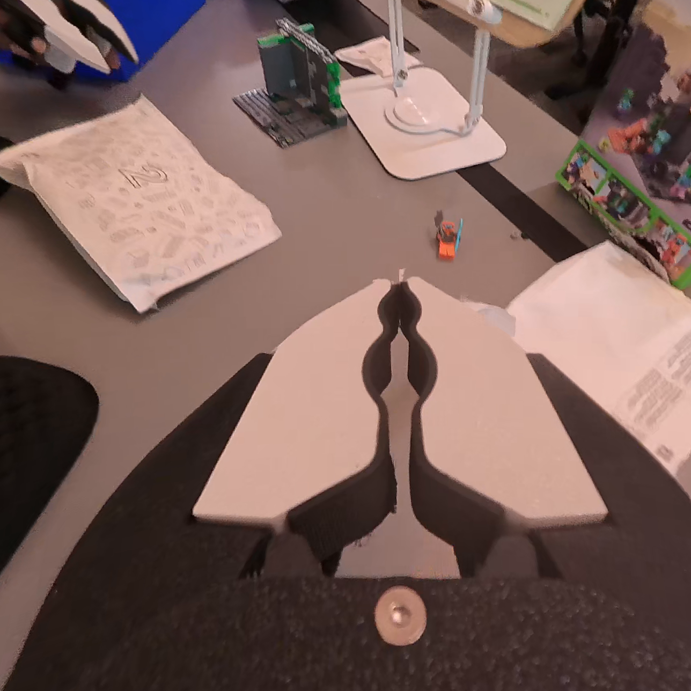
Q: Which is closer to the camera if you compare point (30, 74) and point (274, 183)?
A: point (274, 183)
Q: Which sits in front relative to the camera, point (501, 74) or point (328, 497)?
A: point (328, 497)
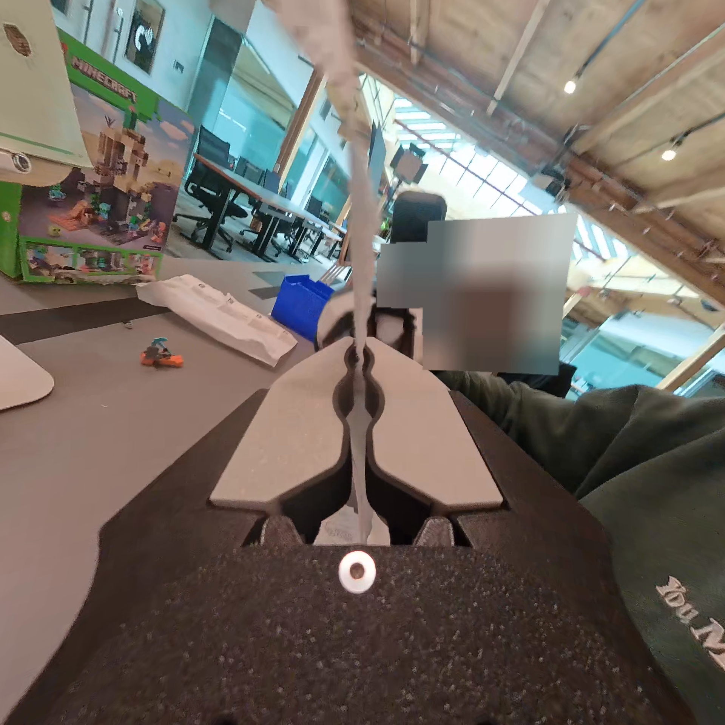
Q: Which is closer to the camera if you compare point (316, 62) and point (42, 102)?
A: point (316, 62)
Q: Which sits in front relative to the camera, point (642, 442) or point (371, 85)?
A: point (642, 442)
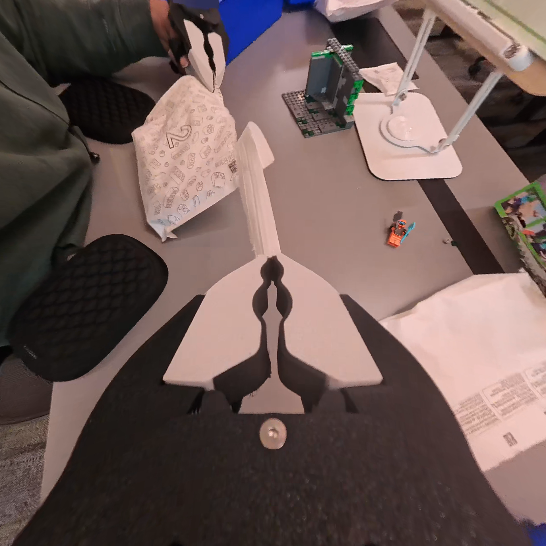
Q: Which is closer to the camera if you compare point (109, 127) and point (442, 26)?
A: point (109, 127)
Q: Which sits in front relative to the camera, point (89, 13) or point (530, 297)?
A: point (530, 297)
